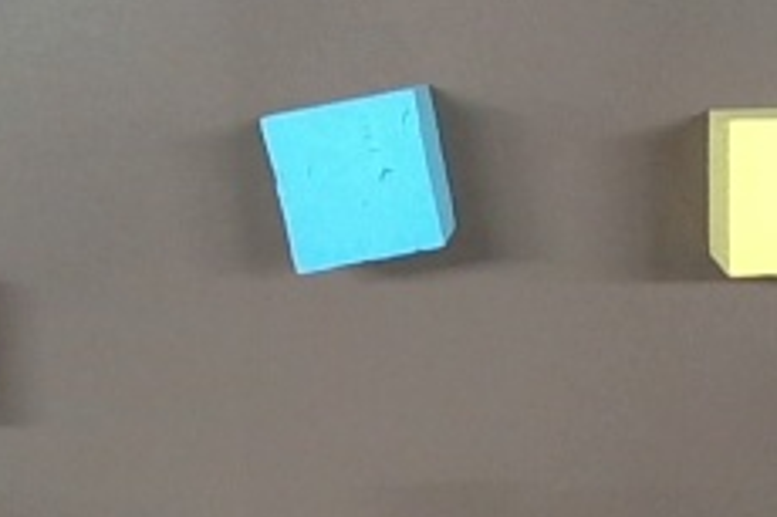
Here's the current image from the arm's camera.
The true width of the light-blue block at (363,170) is 0.06m.
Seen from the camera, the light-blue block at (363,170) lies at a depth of 0.49m.
